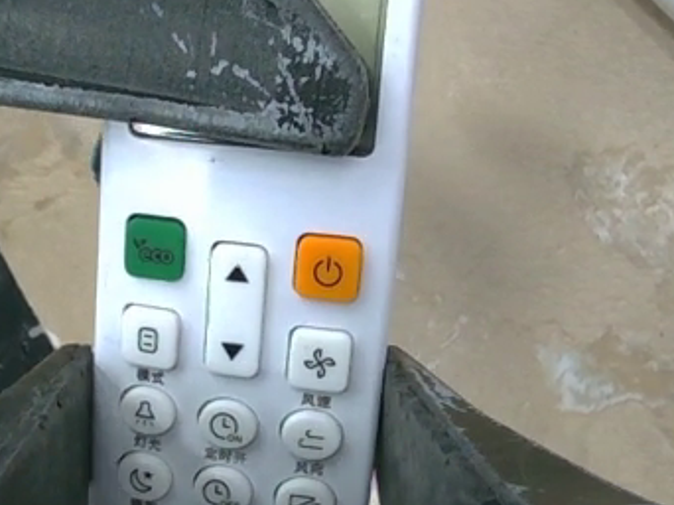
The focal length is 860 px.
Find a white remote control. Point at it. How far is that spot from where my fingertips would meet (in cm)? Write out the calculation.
Where the fingertips would meet: pixel (235, 367), depth ~ 14.8 cm
White remote control: pixel (245, 231), depth ~ 12.6 cm
Ahead = object depth - fingertip depth = 12.6 - 14.8 = -2.2 cm
Right of the fingertips ~ 0.2 cm
Down from the fingertips ~ -2.4 cm
Distance = sqrt(ahead**2 + right**2 + down**2) = sqrt((-2.2)**2 + 0.2**2 + (-2.4)**2) = 3.3 cm
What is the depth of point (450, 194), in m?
0.26
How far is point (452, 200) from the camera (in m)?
0.26
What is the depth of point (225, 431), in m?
0.13
